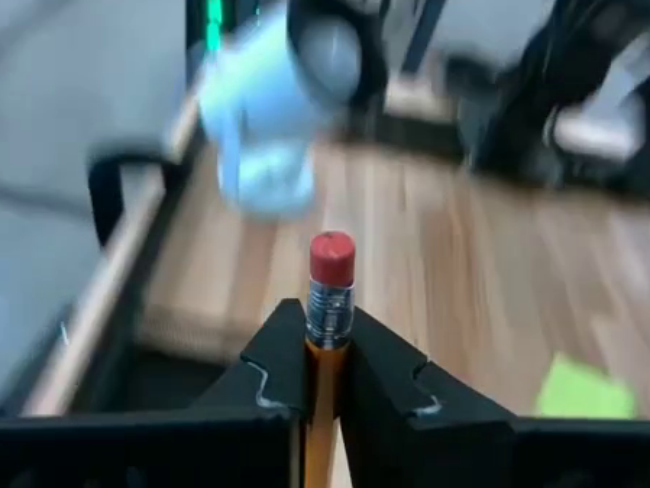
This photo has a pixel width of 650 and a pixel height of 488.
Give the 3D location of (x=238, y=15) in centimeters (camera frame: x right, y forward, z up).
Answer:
(-28.8, 152.5, 75.7)

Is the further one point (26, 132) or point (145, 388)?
point (26, 132)

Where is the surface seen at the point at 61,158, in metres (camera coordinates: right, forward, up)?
(-0.955, 1.623, 0.310)

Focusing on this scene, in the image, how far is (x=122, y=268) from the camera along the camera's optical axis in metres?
0.38

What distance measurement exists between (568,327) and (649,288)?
0.13 meters

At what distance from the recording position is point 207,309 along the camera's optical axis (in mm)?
384

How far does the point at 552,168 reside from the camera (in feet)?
1.94

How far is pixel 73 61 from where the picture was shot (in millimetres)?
2050

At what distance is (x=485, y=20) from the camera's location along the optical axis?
2.63 m

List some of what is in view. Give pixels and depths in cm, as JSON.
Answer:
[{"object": "orange pencil", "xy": [325, 359], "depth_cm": 8.3}]

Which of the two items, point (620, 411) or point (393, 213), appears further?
point (393, 213)

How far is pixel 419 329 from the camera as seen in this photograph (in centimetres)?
41.7

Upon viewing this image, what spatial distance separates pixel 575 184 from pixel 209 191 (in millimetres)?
457

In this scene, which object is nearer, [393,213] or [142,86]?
[393,213]

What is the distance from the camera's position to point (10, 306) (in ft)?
3.99

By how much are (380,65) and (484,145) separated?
0.24 meters

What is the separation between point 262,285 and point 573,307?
0.30 m

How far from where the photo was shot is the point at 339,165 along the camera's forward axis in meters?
0.55
